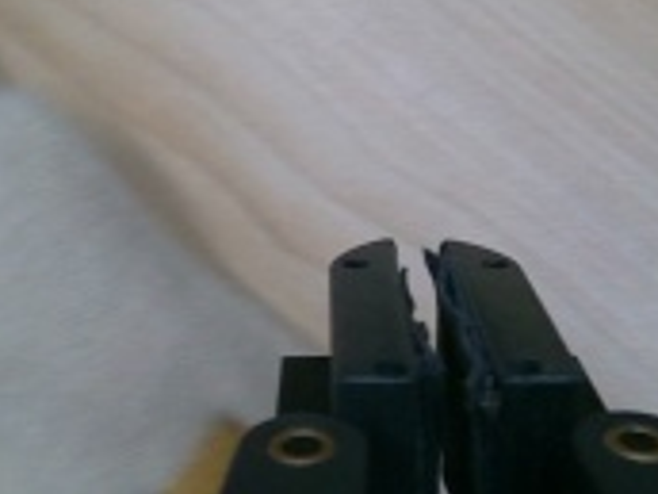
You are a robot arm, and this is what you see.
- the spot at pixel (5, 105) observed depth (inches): 5.8
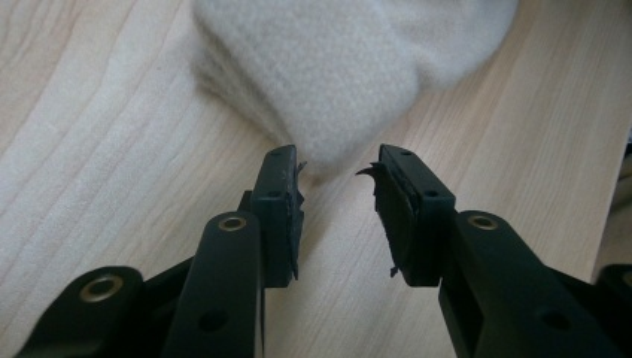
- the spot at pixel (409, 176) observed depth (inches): 3.3
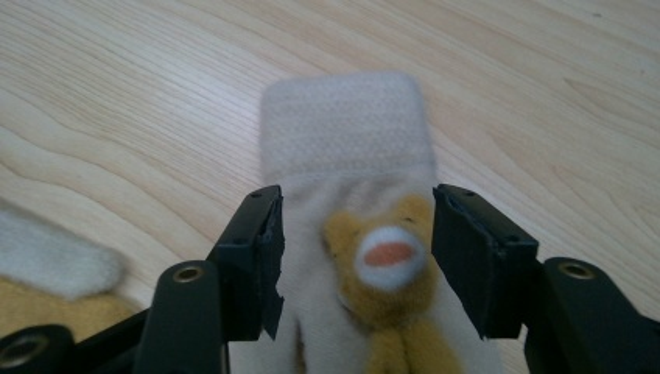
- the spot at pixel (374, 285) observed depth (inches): 4.3
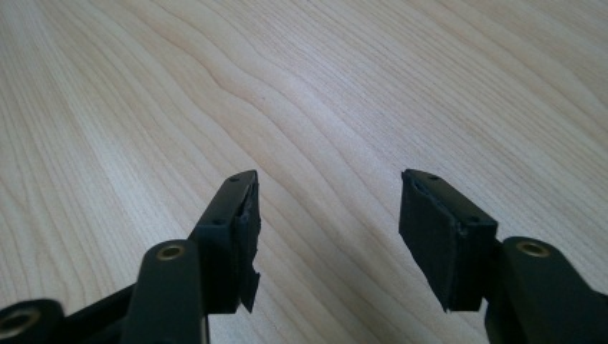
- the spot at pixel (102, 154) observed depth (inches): 5.9
